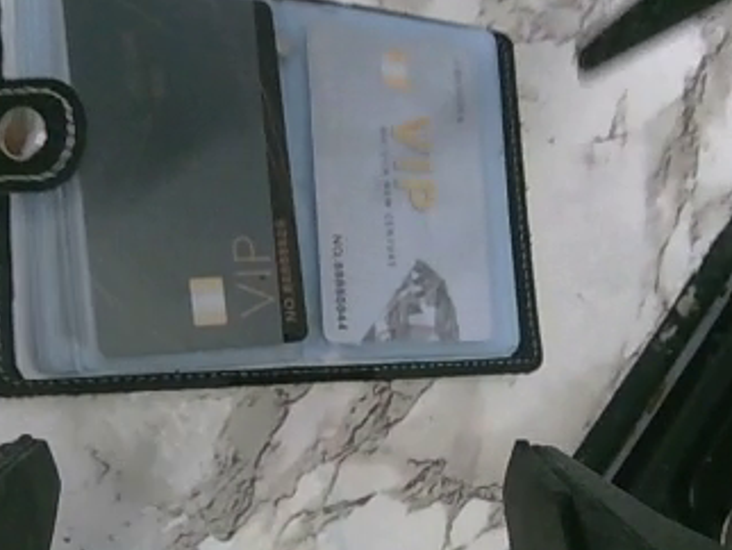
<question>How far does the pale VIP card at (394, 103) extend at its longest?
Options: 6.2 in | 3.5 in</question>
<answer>3.5 in</answer>
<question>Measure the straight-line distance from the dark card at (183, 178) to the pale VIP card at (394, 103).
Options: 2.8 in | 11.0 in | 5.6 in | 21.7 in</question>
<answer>2.8 in</answer>
